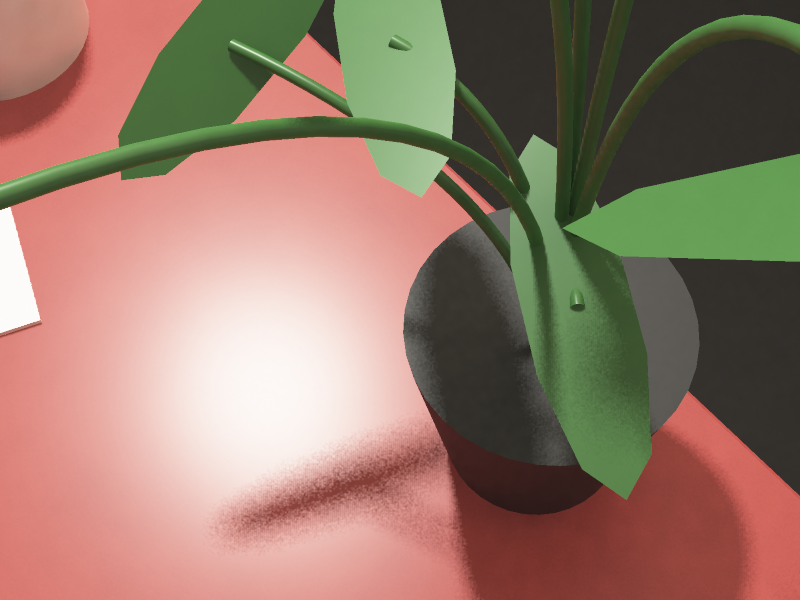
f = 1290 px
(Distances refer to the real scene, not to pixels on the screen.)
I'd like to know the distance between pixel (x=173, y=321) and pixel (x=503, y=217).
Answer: roughly 6.0 in
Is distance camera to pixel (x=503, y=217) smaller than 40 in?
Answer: yes
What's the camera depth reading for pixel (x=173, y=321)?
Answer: roughly 20.2 in
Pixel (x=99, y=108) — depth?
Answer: roughly 22.2 in
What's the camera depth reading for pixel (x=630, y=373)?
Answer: roughly 13.3 in
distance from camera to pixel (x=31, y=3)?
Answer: roughly 21.0 in
